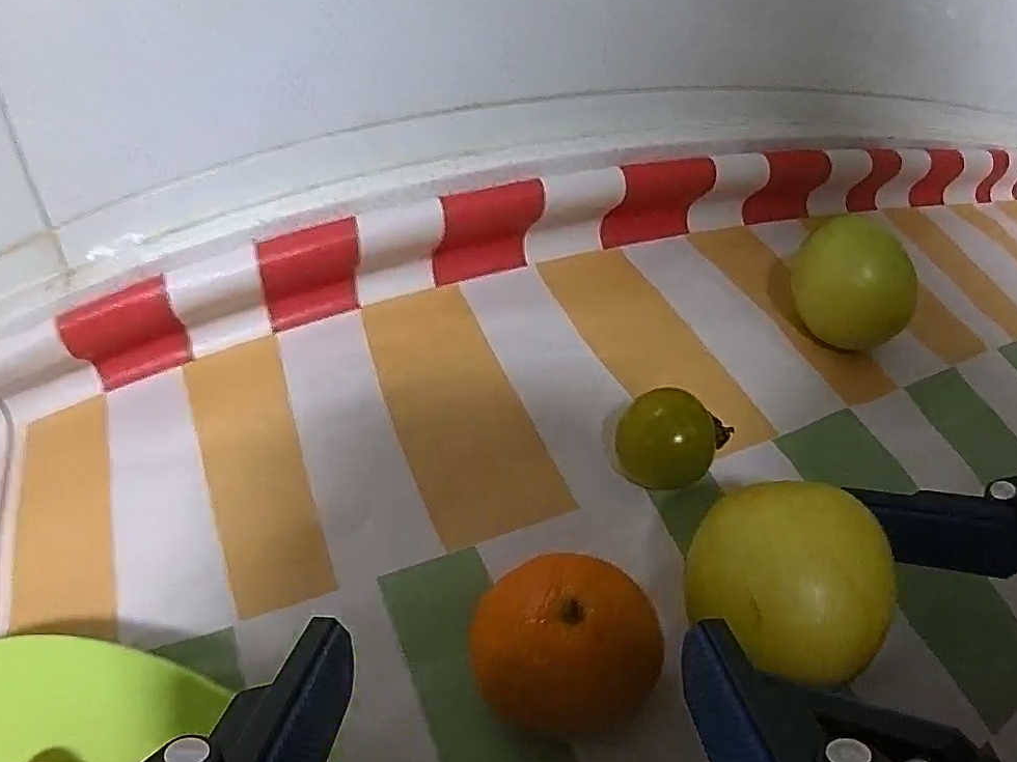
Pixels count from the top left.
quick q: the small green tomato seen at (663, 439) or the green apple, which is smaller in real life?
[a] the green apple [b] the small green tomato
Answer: [b]
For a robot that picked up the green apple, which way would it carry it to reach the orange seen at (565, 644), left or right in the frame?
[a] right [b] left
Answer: [b]
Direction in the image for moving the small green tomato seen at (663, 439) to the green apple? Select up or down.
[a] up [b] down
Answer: [a]
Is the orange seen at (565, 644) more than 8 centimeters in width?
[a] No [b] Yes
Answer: [a]
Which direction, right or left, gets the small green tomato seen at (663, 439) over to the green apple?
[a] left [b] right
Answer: [b]
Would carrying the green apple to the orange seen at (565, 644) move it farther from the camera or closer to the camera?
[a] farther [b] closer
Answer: [b]
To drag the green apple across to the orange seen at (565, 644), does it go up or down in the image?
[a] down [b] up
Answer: [a]
